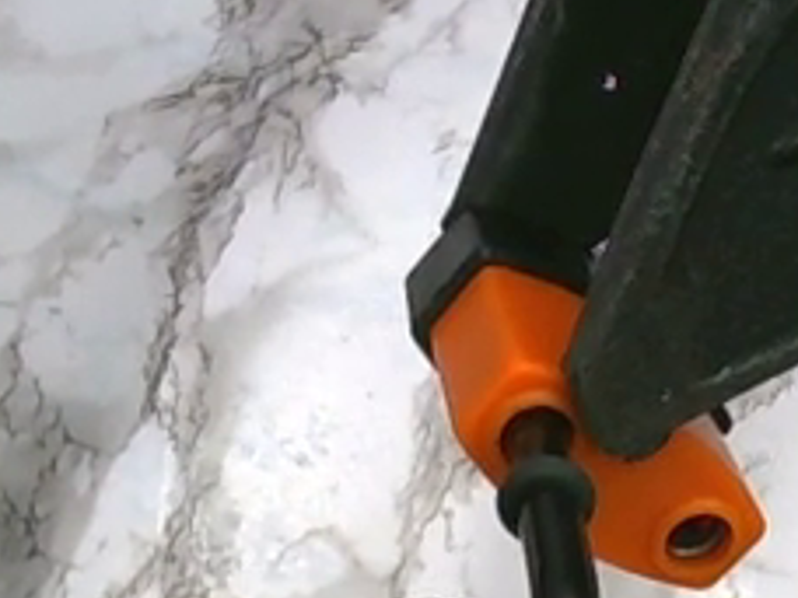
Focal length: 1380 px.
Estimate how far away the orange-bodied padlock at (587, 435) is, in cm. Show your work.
Actual span: about 4.7 cm
Edge pixels: (451, 306), (727, 568)
Span in the image = sqrt((727 - 451)^2 + (568 - 306)^2) = 381 px
Distance = focal length * actual span / span in the image = 1380 * 4.7 / 381 = 17.0 cm
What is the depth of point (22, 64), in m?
0.516
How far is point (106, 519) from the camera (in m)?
0.465
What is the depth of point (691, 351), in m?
0.148
